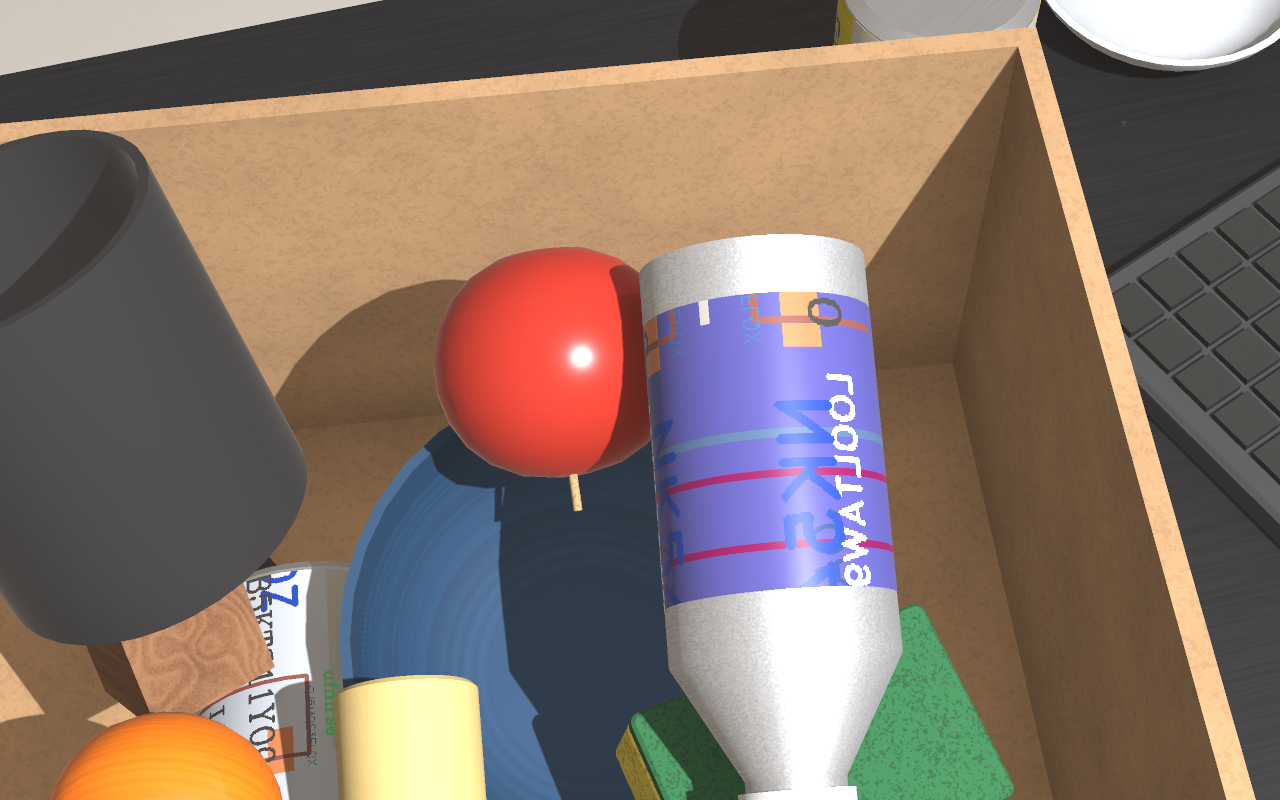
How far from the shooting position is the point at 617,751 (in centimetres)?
59.7

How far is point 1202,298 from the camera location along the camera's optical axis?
756 millimetres

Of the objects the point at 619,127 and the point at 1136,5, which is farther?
the point at 1136,5

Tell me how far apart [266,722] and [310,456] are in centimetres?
15.0

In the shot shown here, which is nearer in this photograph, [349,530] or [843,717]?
[843,717]

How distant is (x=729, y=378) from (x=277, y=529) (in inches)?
5.21

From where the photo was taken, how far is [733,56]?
617 mm

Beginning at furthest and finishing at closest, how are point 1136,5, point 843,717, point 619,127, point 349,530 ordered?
point 1136,5 > point 349,530 > point 619,127 > point 843,717

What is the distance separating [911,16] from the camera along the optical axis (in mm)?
688

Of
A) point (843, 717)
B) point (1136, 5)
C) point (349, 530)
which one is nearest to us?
point (843, 717)

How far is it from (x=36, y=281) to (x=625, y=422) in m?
0.17

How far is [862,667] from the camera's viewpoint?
0.53 m

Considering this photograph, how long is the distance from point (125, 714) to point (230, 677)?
109mm

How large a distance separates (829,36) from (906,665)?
334 mm

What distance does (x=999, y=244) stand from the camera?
2.187 ft

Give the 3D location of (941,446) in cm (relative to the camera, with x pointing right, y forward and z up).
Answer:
(10.4, 74.0, -1.6)

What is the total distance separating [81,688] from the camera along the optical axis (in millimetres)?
695

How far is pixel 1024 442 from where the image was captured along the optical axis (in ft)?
2.17

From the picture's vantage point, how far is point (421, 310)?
2.279 feet

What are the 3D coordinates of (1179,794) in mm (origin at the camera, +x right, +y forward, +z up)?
(134, 532, -98)

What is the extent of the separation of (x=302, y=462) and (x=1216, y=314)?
0.34 m

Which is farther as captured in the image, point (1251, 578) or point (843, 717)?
point (1251, 578)

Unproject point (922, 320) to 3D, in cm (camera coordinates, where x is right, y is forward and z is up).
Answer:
(9.7, 73.3, 2.7)
